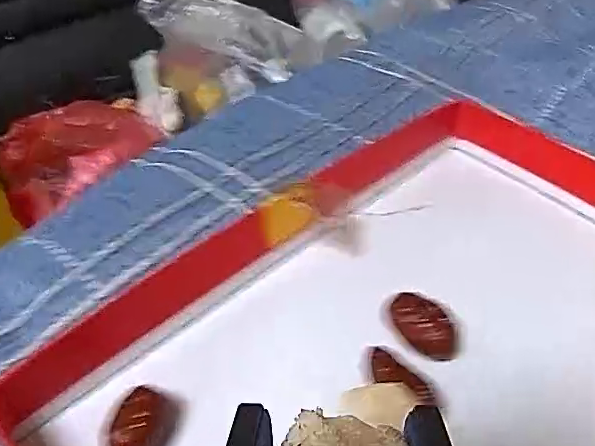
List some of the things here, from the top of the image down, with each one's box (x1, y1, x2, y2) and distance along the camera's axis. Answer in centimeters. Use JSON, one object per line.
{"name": "brown nut", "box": [387, 292, 458, 361], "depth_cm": 20.9}
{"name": "brown nut", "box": [367, 346, 439, 407], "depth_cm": 19.4}

